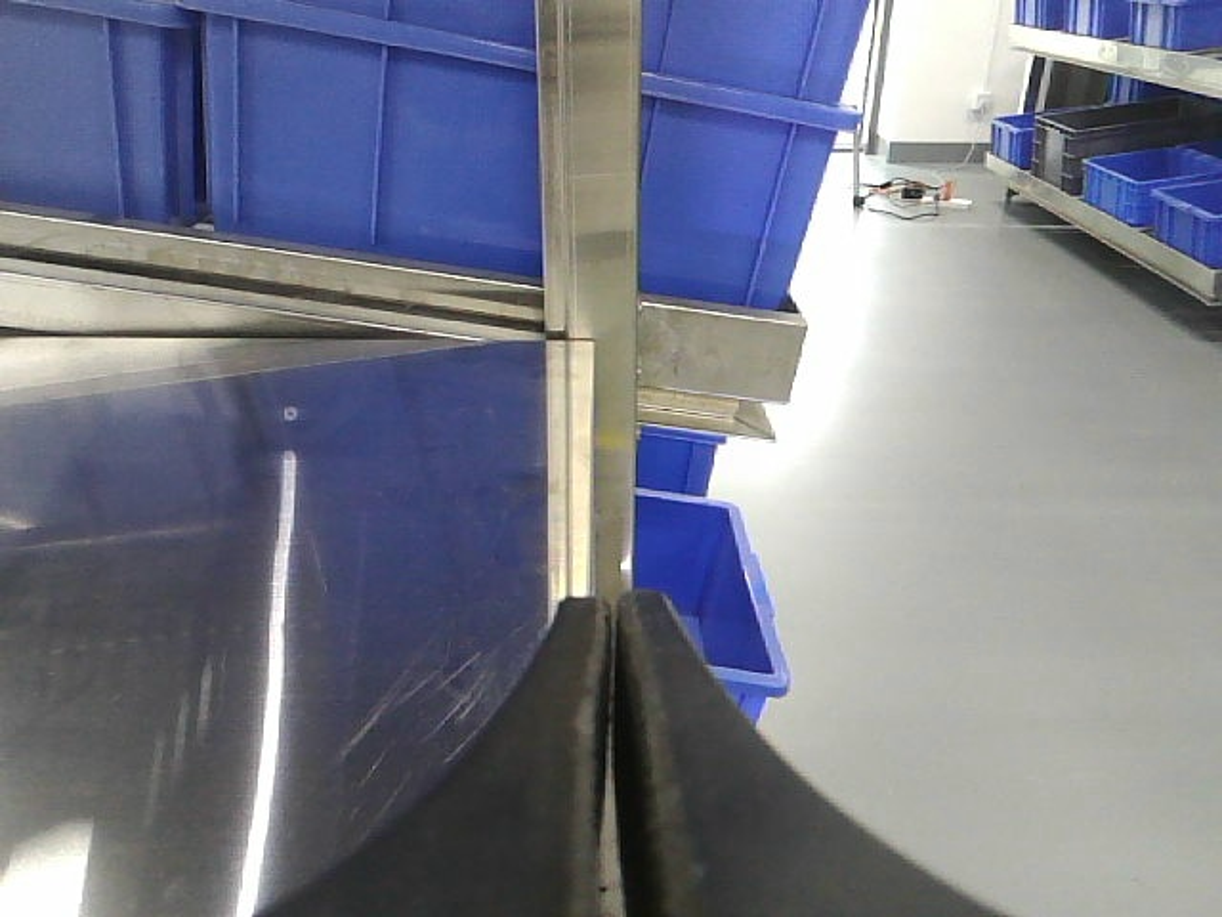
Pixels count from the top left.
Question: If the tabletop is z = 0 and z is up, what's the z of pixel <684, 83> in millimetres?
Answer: 158

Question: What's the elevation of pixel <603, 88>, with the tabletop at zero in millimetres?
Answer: 163

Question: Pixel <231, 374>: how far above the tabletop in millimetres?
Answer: 0

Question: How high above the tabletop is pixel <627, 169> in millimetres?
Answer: 115

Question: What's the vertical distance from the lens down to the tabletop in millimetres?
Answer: 228

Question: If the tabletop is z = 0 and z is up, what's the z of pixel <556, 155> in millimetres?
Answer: 123

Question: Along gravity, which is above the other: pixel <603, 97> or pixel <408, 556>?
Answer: pixel <603, 97>

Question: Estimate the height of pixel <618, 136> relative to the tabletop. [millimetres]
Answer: 136

